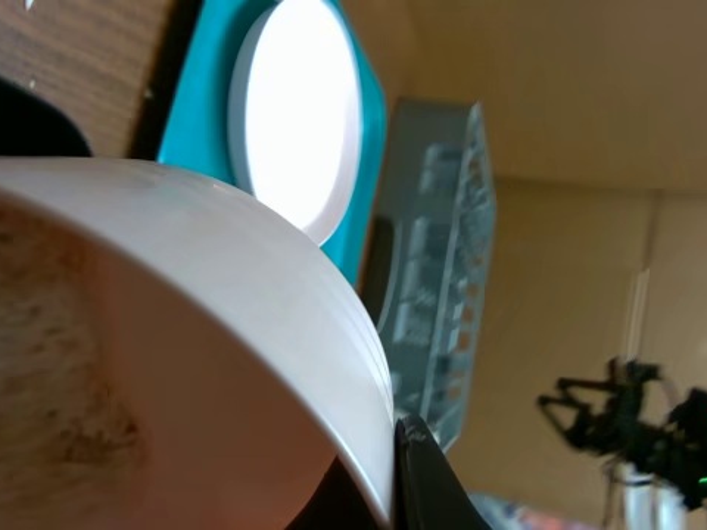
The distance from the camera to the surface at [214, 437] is 129 millimeters.
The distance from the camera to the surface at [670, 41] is 575 millimeters.
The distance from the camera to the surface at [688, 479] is 531 millimeters.
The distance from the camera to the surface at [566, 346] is 1062 millimeters.
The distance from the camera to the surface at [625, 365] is 605 millimeters.
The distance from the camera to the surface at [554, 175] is 1089 millimeters.
